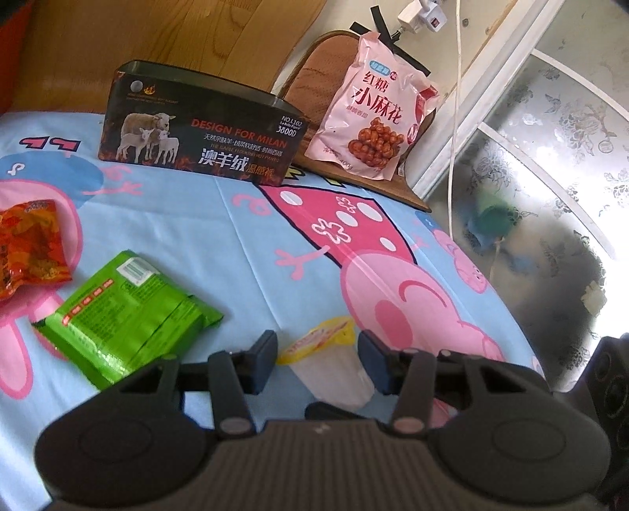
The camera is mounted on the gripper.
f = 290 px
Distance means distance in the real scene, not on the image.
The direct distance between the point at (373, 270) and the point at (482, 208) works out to four hundred seventy-four millimetres.
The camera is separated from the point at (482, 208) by five hundred ninety-four millimetres.
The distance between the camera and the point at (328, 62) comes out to three hundred eighty-three millimetres.
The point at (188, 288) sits one hundred fifty-eight millimetres from the camera.
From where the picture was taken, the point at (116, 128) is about one hundred eighty-two millimetres away.
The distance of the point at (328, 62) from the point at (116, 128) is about three hundred forty-six millimetres.
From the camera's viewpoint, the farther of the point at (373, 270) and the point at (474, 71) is the point at (474, 71).
